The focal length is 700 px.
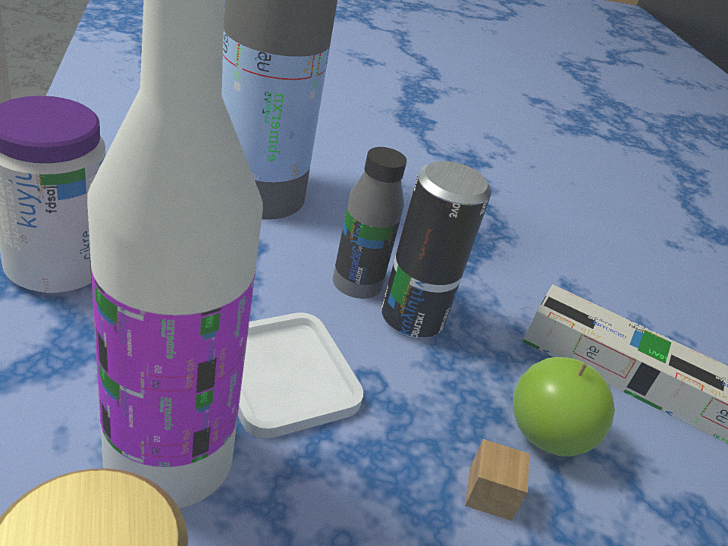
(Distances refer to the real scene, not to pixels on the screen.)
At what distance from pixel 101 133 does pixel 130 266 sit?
0.46 meters

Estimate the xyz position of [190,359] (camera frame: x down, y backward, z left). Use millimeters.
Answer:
(41, -329, 81)

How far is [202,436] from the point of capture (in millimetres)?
370

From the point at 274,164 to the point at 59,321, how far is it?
218mm

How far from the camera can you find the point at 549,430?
454 millimetres

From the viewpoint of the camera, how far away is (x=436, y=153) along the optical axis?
80.8 cm

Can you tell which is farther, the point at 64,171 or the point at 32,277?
the point at 32,277

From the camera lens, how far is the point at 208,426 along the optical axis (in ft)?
1.21

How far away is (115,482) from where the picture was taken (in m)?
0.28

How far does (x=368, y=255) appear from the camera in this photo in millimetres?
552

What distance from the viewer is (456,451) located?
1.551ft

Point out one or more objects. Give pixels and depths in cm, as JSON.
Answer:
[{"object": "tray", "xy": [294, 378], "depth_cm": 49.3}, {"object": "jar", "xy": [47, 191], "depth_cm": 45.8}]

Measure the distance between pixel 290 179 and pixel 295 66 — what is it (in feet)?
0.35

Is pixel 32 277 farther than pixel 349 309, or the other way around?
pixel 349 309

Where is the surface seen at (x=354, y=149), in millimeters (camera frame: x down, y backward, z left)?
(-137, -779, 10)

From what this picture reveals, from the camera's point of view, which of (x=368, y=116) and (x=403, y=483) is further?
(x=368, y=116)

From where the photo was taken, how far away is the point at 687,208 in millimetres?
820

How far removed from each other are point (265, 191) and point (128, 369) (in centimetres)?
31.3
